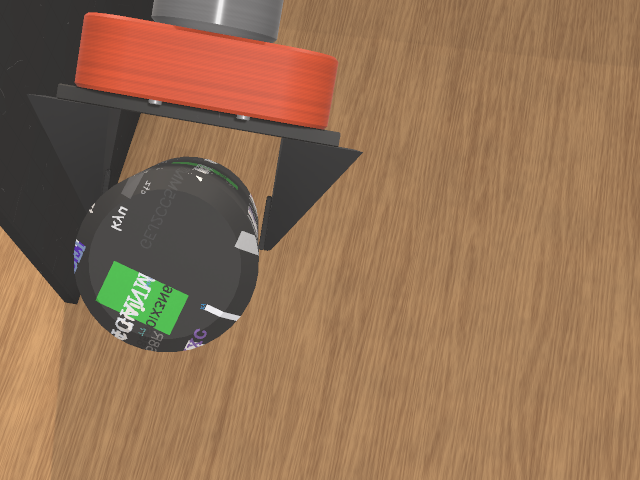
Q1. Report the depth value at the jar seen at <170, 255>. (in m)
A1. 0.34

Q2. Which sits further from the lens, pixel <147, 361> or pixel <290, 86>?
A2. pixel <147, 361>

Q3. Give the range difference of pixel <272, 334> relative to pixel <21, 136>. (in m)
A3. 0.19

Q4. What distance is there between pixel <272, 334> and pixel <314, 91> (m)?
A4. 1.09

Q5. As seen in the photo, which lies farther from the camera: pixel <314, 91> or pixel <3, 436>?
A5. pixel <3, 436>

